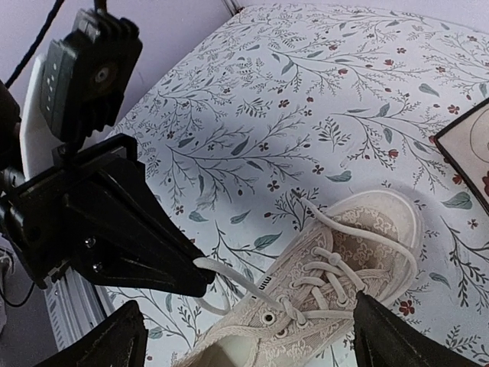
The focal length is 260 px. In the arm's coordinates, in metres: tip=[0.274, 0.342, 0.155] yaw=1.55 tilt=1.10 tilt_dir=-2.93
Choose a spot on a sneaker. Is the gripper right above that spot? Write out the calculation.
Sneaker: at (361, 246)
Where the gripper would land: (299, 323)
Gap right in the picture ≈ 0.049 m
Gap up in the picture ≈ 0.055 m
Picture right, in the arm's axes = (cos(yaw), sin(yaw)) = (cos(1.55), sin(1.55)) = (0.021, 1.000)
Picture up, in the arm's axes = (-sin(yaw), cos(yaw)) = (-1.000, 0.021)
Move = gap right * picture right + gap up * picture up = 0.049 * (0.021, 1.000) + 0.055 * (-1.000, 0.021) = (-0.054, 0.050) m
New position = tip + move = (0.274, 0.342) + (-0.054, 0.050) = (0.220, 0.392) m
Length of the move = sqrt((-0.054)^2 + 0.050^2) = 0.074 m
Lined up (within 0.02 m)? 0.074 >= 0.02, so no
